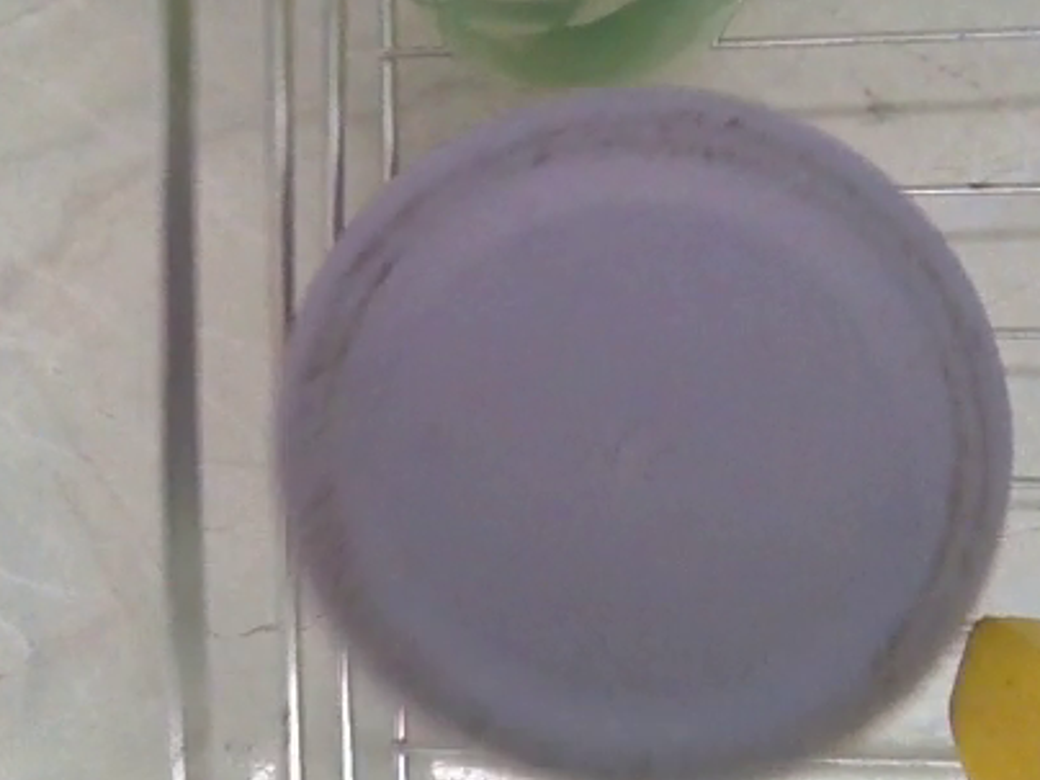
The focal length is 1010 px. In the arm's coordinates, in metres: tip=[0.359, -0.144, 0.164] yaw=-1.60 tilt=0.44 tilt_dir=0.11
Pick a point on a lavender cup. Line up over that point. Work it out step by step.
Lavender cup: pixel (644, 433)
Spot straight below the gripper: (444, 679)
Offset right in the image: about 0.017 m
Offset up in the image: about 0.025 m
Image right, in the arm's axes = (cos(yaw), sin(yaw)) = (cos(-1.60), sin(-1.60)) = (-0.029, -1.000)
Image up, in the arm's axes = (-sin(yaw), cos(yaw)) = (1.000, -0.029)
Move = offset right * image right + offset up * image up = 0.017 * (-0.029, -1.000) + 0.025 * (1.000, -0.029) = (0.025, -0.018) m
New position = tip + move = (0.359, -0.144) + (0.025, -0.018) = (0.384, -0.162) m
Distance to move = sqrt(0.025^2 + (-0.018)^2) = 0.031 m
Lined up before the move (within 0.02 m)? 0.031 >= 0.02, so no
